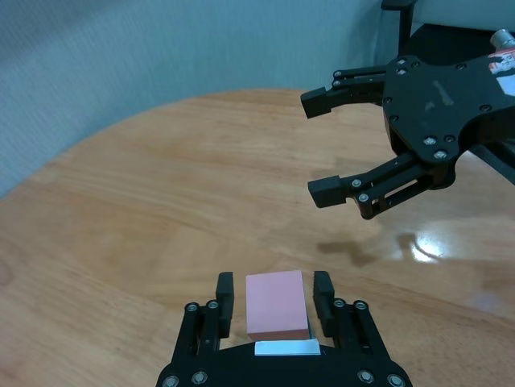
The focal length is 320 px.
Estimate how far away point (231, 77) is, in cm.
63.1
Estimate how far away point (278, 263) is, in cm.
26.9
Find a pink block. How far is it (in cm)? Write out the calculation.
Position in the image: (276, 302)
Edge pixels: (246, 307), (305, 304)
Apparent size = sqrt((305 - 246)^2 + (307 - 304)^2) = 59 px
Physical size ≈ 2.8 cm
Distance from the camera = focal length * physical size / apparent size = 320 * 2.8 / 59 = 15.2 cm
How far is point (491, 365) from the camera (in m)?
0.201
